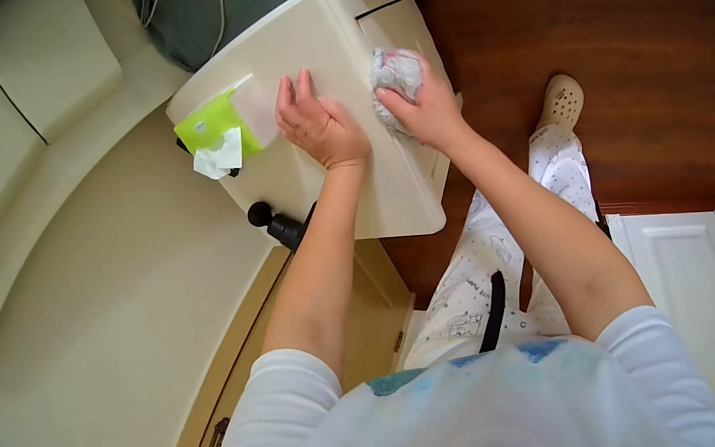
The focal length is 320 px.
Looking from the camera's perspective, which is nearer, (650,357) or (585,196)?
(650,357)

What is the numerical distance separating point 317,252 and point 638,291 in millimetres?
315

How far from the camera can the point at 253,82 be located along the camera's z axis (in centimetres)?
36.4

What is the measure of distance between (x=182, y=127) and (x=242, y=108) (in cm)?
11.3

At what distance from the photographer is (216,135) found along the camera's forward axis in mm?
369

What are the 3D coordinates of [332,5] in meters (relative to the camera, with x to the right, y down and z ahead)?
(-0.032, -0.232, 0.276)

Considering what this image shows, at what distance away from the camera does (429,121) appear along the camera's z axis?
12.03 inches

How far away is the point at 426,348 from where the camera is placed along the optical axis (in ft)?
1.562

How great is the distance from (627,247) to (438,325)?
0.631 m

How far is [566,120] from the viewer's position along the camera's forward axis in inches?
24.72

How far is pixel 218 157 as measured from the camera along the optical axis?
37.4 cm

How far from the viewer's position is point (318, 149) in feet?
1.235

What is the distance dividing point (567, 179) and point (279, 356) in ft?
2.081

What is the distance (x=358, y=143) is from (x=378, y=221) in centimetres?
16.3

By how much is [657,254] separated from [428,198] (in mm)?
733

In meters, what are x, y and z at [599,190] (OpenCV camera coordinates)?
(0.706, -0.114, 0.726)

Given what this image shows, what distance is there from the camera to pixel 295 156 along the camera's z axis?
0.464m

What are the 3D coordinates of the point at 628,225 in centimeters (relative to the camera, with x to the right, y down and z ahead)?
(77.7, -1.4, 66.2)

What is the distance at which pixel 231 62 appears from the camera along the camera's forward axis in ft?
1.184
